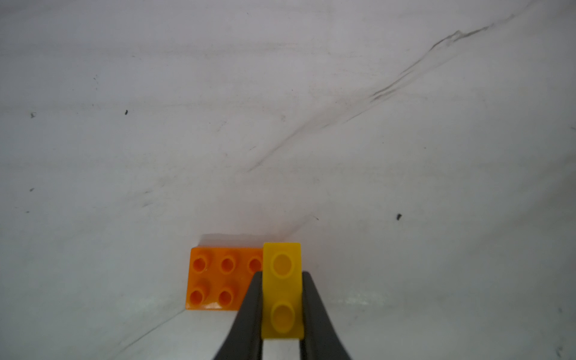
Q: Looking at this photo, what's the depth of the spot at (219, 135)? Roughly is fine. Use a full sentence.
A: The depth of the spot at (219, 135) is 14 centimeters.
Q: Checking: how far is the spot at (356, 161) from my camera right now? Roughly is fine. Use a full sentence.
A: In camera coordinates, the spot at (356, 161) has a depth of 14 centimeters.
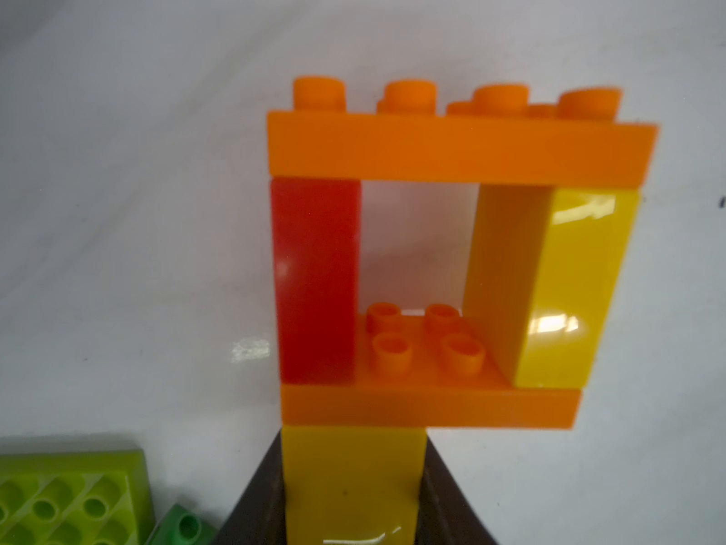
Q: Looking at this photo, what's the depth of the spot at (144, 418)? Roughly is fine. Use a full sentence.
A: The depth of the spot at (144, 418) is 11 centimeters.
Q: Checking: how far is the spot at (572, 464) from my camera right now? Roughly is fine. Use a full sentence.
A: In camera coordinates, the spot at (572, 464) has a depth of 12 centimeters.
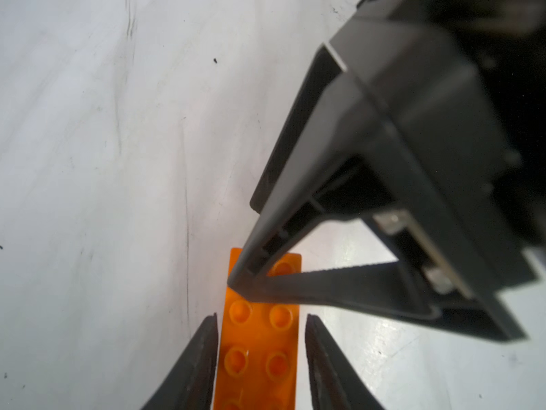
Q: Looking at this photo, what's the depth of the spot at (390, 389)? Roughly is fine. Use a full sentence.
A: The depth of the spot at (390, 389) is 14 centimeters.
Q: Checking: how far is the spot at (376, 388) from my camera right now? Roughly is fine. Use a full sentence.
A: In camera coordinates, the spot at (376, 388) has a depth of 14 centimeters.
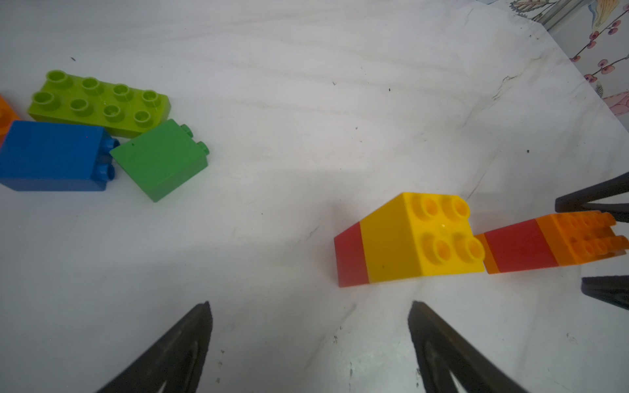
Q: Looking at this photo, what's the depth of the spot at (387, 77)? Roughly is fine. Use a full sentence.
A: The depth of the spot at (387, 77) is 25 centimeters.
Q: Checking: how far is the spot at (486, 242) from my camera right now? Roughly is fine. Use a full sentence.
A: In camera coordinates, the spot at (486, 242) has a depth of 19 centimeters.
